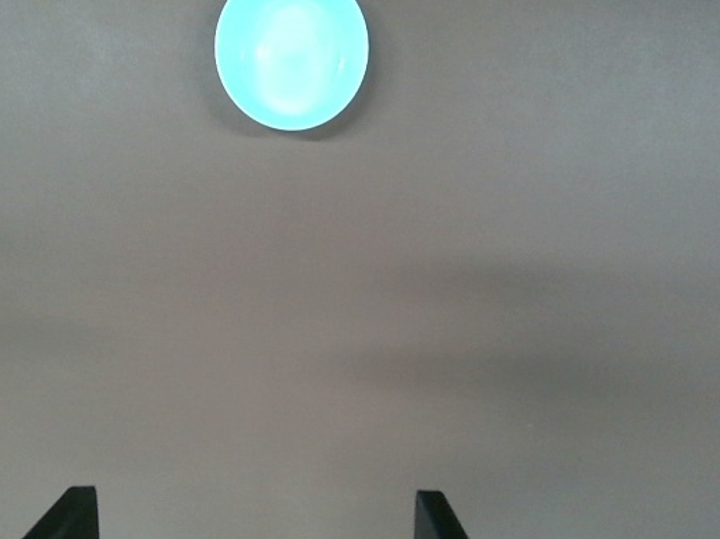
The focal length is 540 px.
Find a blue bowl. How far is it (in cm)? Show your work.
Location: (290, 48)
Edges: (215, 50), (369, 50)
Apparent size = 369 - 215 = 154 px
Actual size ≈ 12.3 cm
Distance from the camera = focal length · actual size / apparent size = 540 · 12.3 / 154 = 43.1 cm
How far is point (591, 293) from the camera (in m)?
0.504
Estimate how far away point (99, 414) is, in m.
0.556
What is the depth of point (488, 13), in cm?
44.7
